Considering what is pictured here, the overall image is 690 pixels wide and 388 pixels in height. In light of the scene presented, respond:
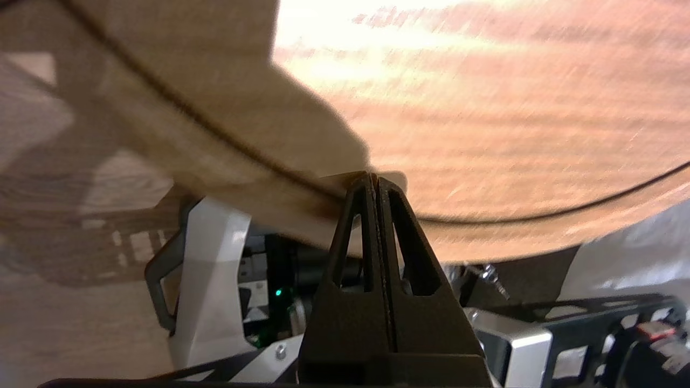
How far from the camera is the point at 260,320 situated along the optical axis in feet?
2.200

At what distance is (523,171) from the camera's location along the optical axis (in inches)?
5.66

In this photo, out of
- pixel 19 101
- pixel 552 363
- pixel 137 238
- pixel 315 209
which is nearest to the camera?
pixel 315 209

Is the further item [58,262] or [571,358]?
[58,262]

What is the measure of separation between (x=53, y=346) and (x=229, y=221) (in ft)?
2.355

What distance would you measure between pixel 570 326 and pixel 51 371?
114.2cm

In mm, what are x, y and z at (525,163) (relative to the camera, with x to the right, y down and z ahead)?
(74, -14, 142)

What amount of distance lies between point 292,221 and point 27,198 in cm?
80.5

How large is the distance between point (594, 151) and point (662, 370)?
0.416 m

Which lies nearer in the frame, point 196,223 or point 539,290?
point 196,223

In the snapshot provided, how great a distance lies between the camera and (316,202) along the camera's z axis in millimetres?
122

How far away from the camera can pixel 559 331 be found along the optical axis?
15.57 inches

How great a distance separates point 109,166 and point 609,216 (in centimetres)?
78.4

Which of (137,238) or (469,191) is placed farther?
(137,238)

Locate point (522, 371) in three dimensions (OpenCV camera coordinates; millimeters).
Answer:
(199, 196, 389)

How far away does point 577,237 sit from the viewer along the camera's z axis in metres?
0.162

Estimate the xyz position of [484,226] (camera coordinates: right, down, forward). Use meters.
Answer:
(0.061, 0.013, 0.153)

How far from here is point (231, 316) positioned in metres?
0.594

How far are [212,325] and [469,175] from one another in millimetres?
575

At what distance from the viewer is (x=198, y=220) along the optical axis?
0.506 meters

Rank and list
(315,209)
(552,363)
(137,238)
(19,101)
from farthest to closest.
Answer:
(137,238)
(19,101)
(552,363)
(315,209)

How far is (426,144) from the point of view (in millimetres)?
128

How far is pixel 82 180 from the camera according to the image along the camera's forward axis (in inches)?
26.76
